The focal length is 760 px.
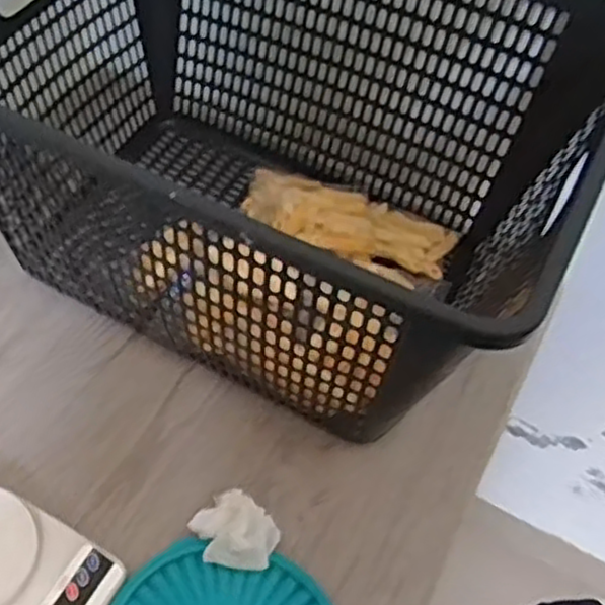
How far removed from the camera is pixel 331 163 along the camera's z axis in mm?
933

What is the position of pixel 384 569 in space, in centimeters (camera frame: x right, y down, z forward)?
(7.2, 23.9, 68.1)

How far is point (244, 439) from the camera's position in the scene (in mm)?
736

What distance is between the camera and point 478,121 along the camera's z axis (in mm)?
815

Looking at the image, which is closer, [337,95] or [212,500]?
[212,500]

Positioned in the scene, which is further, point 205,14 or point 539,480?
point 539,480

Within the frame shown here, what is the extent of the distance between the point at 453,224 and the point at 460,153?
0.295 ft

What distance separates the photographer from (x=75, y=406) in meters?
0.729

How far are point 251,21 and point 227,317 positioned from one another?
40.6 centimetres

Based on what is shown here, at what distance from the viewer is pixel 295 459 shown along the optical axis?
2.394 ft

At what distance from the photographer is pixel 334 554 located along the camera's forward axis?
2.271 ft

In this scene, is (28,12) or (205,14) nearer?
(28,12)

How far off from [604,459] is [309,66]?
0.738m

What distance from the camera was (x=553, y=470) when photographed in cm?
125.4

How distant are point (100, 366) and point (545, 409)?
0.707 meters

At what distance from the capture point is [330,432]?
2.447 ft

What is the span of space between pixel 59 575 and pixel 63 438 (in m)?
0.134

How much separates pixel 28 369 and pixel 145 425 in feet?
0.444

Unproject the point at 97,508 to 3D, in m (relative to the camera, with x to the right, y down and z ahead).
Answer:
(-0.189, 0.190, 0.677)

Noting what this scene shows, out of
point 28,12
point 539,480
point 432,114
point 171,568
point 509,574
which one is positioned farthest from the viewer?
point 509,574

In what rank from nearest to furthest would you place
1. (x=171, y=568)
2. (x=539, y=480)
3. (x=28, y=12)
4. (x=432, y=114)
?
(x=171, y=568), (x=28, y=12), (x=432, y=114), (x=539, y=480)

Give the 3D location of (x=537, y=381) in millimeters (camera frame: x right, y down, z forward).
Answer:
(341, 118, 1153)

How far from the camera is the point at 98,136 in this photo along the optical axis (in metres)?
0.871
